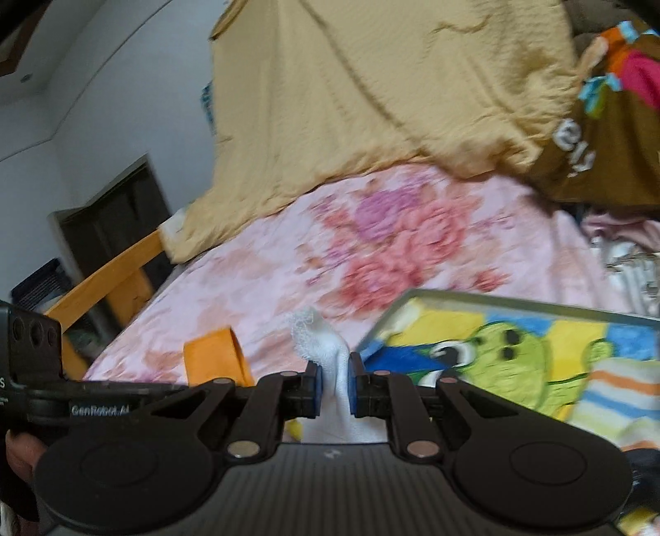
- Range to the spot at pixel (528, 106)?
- ~0.441 m
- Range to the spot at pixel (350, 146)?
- ~0.655 m
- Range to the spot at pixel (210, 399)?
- ~0.076 m
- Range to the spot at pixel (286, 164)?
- ~0.744 m
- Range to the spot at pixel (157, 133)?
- ~1.222 m
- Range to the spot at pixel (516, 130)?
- ~0.450 m
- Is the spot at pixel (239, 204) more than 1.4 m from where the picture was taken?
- No
